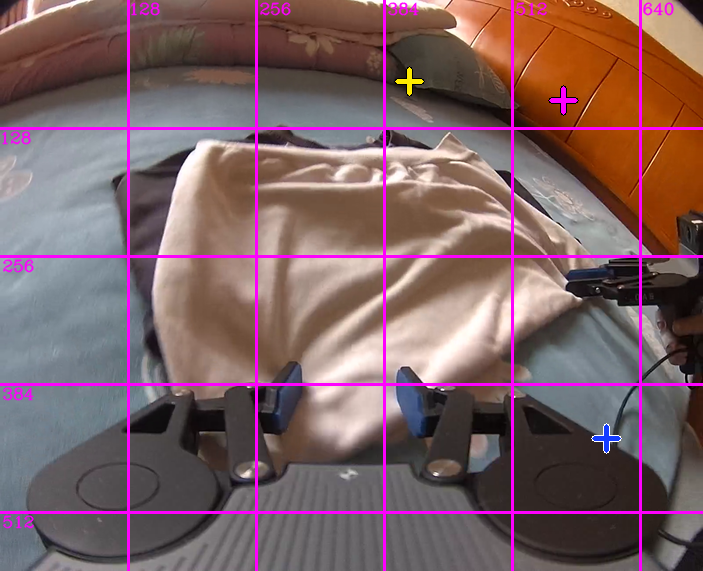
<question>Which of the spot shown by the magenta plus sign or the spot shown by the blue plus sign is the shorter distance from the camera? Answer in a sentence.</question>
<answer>Of the spot shown by the blue plus sign and the spot shown by the magenta plus sign, the one nearer the lens is the spot shown by the blue plus sign.</answer>
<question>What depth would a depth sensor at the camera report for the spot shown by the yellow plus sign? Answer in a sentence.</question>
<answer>The depth of the spot shown by the yellow plus sign is 77.1 cm.</answer>
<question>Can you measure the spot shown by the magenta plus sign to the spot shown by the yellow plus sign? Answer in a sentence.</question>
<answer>The actual distance between the spot shown by the magenta plus sign and the spot shown by the yellow plus sign is close to 50.6 cm.</answer>
